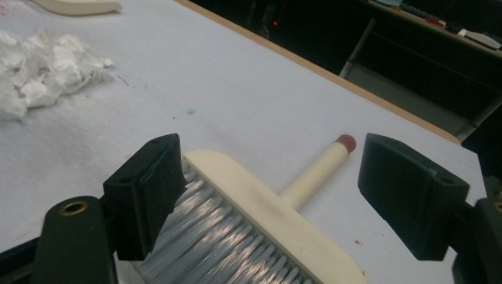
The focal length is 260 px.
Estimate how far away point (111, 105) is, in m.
0.249
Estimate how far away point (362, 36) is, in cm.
147.9
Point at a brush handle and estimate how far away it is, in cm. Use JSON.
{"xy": [298, 192], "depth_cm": 22.9}
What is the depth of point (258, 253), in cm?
16.9
